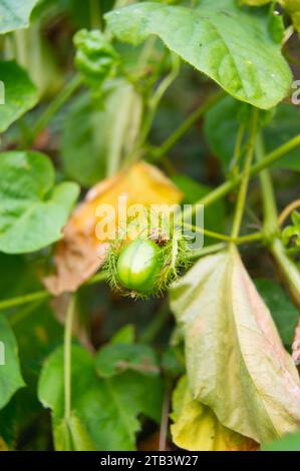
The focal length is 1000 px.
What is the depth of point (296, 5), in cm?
38.0
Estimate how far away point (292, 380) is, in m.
0.363
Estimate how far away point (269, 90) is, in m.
0.364
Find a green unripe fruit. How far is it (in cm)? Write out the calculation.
Pixel: (139, 266)
Endpoints: (133, 290), (146, 240)
Size in pixels = sqrt((146 - 133)^2 + (290 - 240)^2) = 52 px
True size ≈ 1.8 cm
Distance from the camera = focal length * true size / size in pixels = 1000 * 1.8 / 52 = 34.6 cm
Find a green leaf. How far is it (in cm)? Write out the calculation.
Pixel: (99, 400)
Endpoints: (40, 378), (158, 420)
Size in pixels = sqrt((158 - 40)^2 + (420 - 378)^2) = 125 px
True size ≈ 5.3 cm
Distance from the camera = focal length * true size / size in pixels = 1000 * 5.3 / 125 = 42.4 cm
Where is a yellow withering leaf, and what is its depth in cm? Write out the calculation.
Pixel: (86, 221)
Endpoints: (46, 286), (156, 167)
Size in pixels = sqrt((156 - 46)^2 + (286 - 167)^2) = 162 px
True size ≈ 7.3 cm
Distance from the camera = focal length * true size / size in pixels = 1000 * 7.3 / 162 = 45.1 cm
